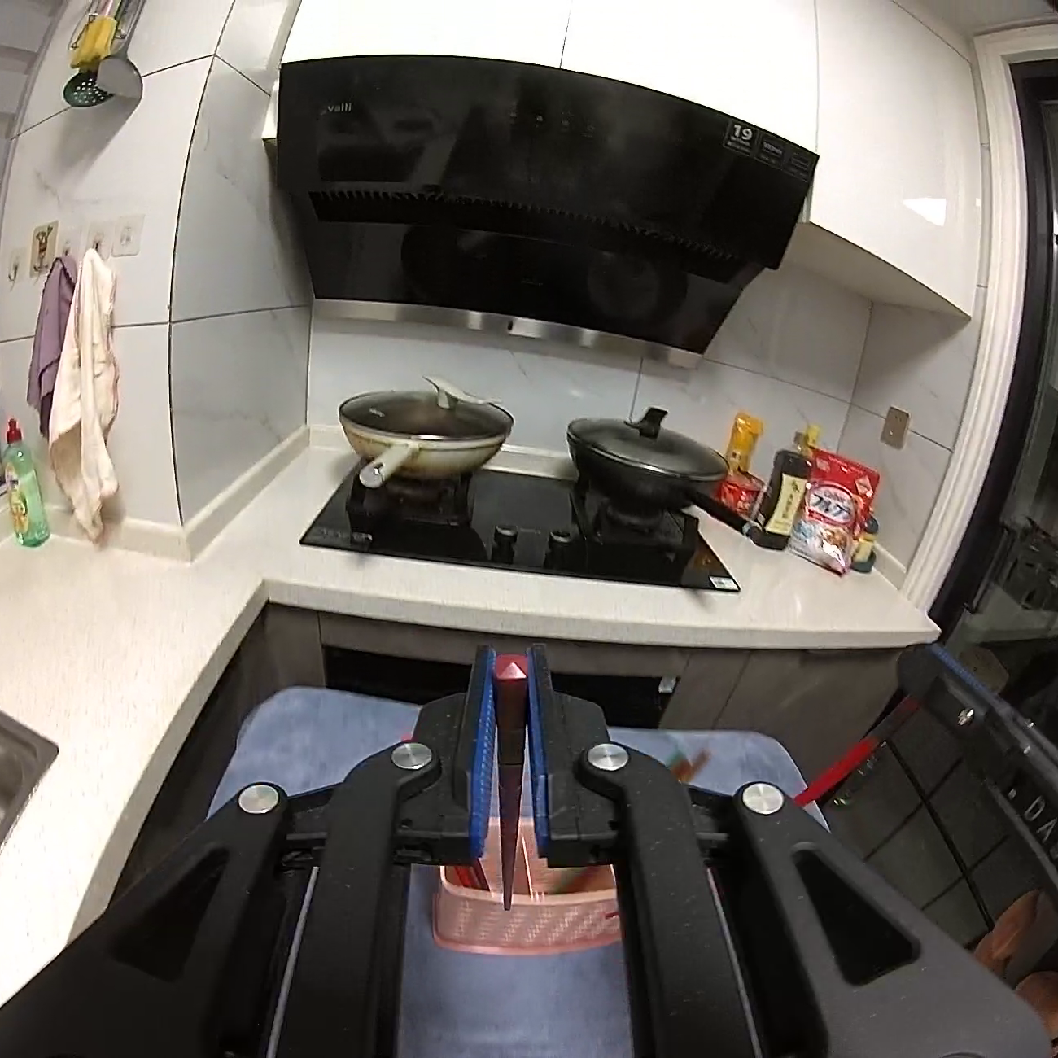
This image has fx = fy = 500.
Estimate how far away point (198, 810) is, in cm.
45.1
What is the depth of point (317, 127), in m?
0.566
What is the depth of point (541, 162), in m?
0.628
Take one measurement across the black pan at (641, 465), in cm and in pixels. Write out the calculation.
Real size ≈ 29.2 cm
Edge pixels: (569, 446), (725, 473)
Size in the image = √((725 − 569)² + (473 − 446)²) = 158 px
